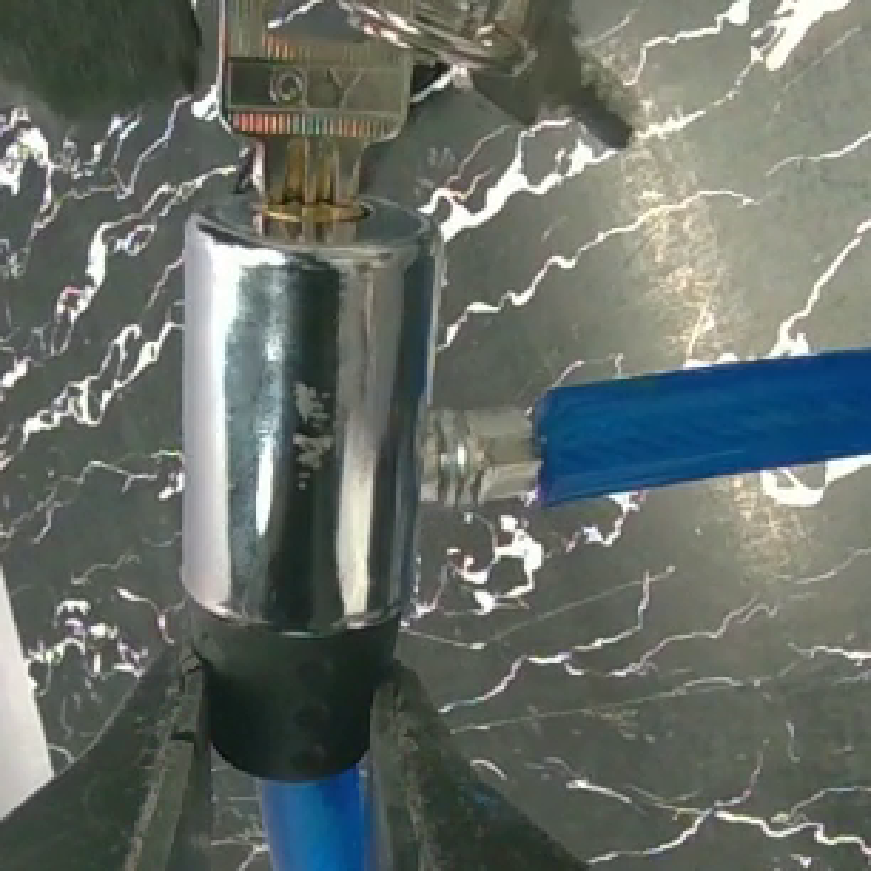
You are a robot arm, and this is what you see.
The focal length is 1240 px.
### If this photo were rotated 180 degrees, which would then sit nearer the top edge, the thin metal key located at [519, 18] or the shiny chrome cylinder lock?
the shiny chrome cylinder lock

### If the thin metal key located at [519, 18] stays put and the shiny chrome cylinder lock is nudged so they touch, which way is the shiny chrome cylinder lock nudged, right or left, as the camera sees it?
right

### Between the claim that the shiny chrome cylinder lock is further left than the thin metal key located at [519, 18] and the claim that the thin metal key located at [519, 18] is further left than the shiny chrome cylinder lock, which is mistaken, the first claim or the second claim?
the second claim

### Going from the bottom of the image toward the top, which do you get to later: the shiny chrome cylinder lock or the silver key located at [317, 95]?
the silver key

